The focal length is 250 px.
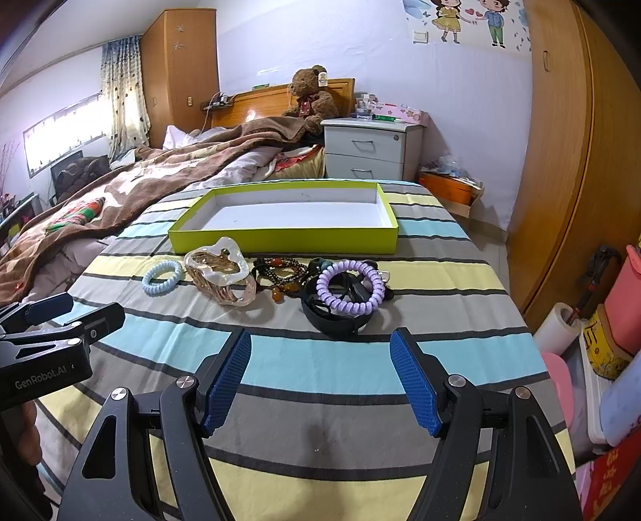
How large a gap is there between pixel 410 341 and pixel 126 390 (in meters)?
0.116

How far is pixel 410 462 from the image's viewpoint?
0.342 ft

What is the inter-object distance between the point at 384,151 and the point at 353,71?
0.772m

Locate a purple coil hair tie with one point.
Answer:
[350,291]

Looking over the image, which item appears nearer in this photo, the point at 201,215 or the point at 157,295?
the point at 157,295

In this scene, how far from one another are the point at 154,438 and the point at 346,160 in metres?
1.164

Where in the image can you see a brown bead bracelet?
(280, 275)

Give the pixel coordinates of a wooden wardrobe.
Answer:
(580, 160)

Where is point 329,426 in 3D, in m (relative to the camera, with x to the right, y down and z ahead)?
(0.007, 0.096, 0.129)

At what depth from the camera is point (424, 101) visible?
1069mm

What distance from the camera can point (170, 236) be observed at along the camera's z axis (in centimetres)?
26.9

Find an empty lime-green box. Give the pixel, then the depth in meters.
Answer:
(280, 240), 0.262 meters

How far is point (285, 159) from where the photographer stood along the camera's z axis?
3.409ft

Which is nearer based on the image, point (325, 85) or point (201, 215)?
point (201, 215)

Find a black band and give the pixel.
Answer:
(334, 316)

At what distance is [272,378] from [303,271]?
0.112m

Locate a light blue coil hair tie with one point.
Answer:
(162,277)

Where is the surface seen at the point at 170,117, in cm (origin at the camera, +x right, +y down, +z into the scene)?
(-133.0, -136.0, 159.4)

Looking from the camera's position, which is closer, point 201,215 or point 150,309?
point 150,309

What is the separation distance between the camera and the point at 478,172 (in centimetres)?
111.3

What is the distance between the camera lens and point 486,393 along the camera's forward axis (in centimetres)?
6.6

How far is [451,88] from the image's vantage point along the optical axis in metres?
0.938

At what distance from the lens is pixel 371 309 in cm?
17.6
